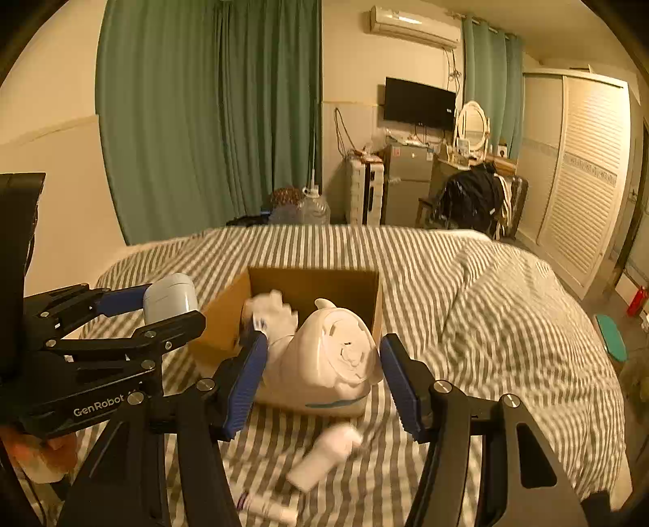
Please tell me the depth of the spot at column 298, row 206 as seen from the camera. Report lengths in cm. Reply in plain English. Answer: The spot at column 298, row 206 is at a depth of 181.5 centimetres.
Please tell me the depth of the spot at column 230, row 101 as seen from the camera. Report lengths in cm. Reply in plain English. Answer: The spot at column 230, row 101 is at a depth of 179.7 centimetres.
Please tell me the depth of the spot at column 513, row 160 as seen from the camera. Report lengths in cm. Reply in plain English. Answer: The spot at column 513, row 160 is at a depth of 194.7 centimetres.
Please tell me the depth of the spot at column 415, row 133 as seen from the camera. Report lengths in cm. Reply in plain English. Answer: The spot at column 415, row 133 is at a depth of 202.8 centimetres.
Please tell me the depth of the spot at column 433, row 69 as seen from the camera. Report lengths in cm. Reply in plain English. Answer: The spot at column 433, row 69 is at a depth of 165.6 centimetres.
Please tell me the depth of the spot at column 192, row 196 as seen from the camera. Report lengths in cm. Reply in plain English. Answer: The spot at column 192, row 196 is at a depth of 147.6 centimetres.
